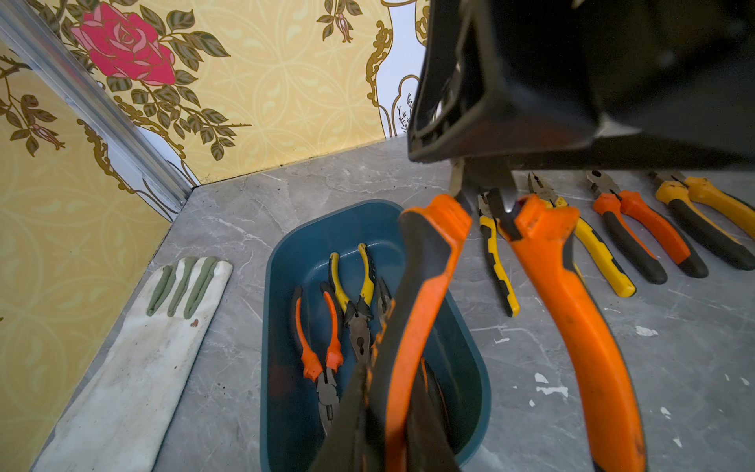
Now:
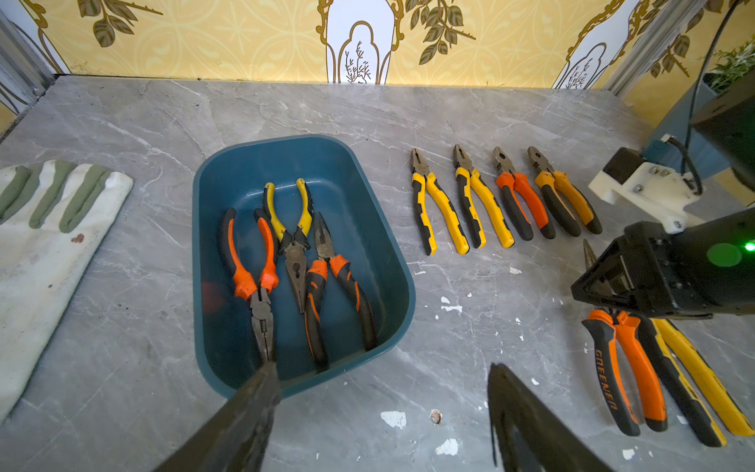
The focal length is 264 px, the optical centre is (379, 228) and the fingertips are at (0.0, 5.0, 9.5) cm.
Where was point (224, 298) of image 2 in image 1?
[293, 381]
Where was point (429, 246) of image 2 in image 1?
[509, 306]
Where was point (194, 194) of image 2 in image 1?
[266, 279]
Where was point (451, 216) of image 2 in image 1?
[533, 262]
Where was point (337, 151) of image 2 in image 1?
[392, 212]
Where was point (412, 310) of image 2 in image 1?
[488, 402]
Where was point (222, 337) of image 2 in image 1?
[288, 429]
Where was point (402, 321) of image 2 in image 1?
[478, 420]
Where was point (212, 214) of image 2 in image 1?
[285, 292]
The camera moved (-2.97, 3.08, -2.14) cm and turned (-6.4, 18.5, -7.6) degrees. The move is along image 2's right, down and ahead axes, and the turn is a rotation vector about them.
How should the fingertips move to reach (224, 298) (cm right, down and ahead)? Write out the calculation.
Same point in image 1: (293, 381)
Lens distortion: small
With the camera's turn undone = (293, 381) rotated by (6.4, -18.5, 7.6) degrees = (171, 348)
Shift in x = 171 - 224 = -53 px
Pixels from centre = 171 - 379 = -208 px
Depth = (focal length · move right - pixels from centre · move ahead) / shift = (264 · (-2.97) - (-208) · (-2.14)) / (-53) = (-784.08 - 445.12) / (-53) = -1229.2 / (-53) = 23.2 cm
Right of the camera ≈ -13.6 cm
Down from the camera ≈ 5.8 cm
Offset = (right, down, depth) - fingertips = (-13.6, 5.8, 23.2) - (0.0, 5.0, 9.5) = (-13.6, 0.8, 13.7) cm
If I closed now, would that point be between the fingertips? no
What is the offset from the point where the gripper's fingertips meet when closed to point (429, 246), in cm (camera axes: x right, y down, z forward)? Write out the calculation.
Same point in image 1: (509, 306)
Lens distortion: small, but non-square pixels can throw off triangulation
Depth by eye ≈ 31.1 cm
Right of the camera ≈ 5.8 cm
Down from the camera ≈ 2.0 cm
Offset = (right, down, depth) - fingertips = (5.8, 2.0, 31.1) - (0.0, 5.0, 9.5) = (5.8, -3.0, 21.6) cm
If I closed now, would that point be between the fingertips? no
